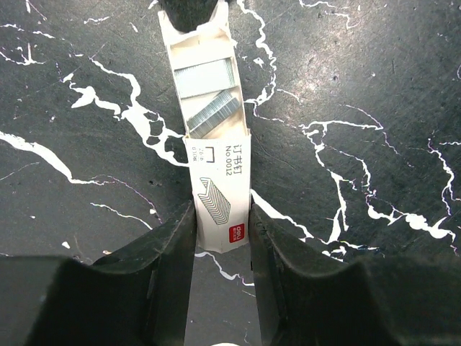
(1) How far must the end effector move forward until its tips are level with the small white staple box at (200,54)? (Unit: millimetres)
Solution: It's 28 mm.
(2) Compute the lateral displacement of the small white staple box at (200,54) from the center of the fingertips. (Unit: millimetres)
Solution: Close to 8 mm left.
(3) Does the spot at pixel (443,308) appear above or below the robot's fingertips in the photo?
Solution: In the photo, the spot at pixel (443,308) is below the robot's fingertips.
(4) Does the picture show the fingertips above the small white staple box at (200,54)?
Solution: No.
